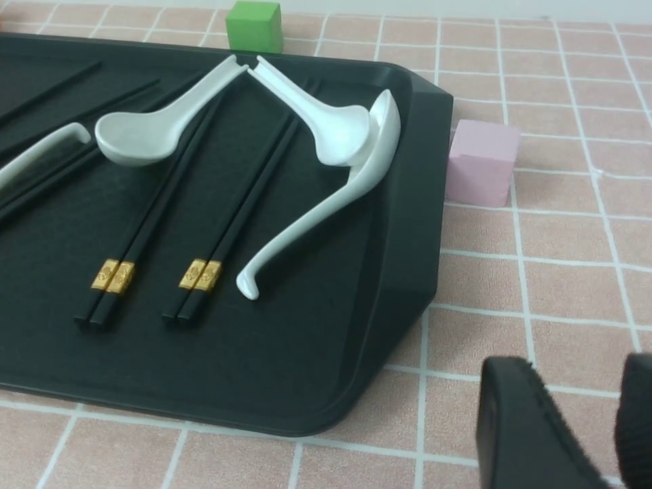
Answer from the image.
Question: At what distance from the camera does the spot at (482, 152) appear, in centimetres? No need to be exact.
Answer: Approximately 35 centimetres.

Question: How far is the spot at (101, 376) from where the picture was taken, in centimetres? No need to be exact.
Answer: 29 centimetres from the camera.

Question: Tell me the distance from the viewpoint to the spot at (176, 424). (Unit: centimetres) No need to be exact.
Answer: Looks like 27 centimetres.

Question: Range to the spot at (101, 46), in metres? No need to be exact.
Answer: Around 0.50 metres.

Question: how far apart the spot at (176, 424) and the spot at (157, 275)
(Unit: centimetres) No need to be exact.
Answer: Roughly 9 centimetres.

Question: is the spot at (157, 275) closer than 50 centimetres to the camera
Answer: yes

